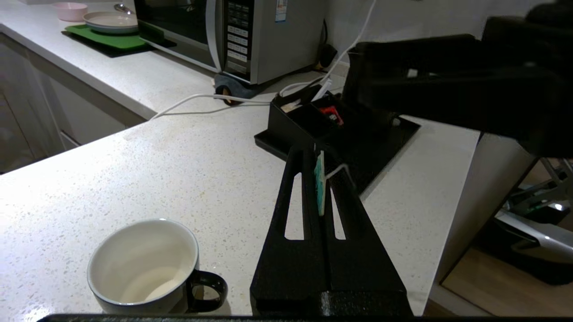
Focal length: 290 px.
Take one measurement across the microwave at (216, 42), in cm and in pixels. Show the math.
Real size ≈ 55.3 cm
Opposite edges: (146, 42), (320, 42)
Apparent size = 320 − 146 = 174 px
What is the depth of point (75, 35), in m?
1.008
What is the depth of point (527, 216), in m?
1.423
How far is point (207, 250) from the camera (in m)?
0.385
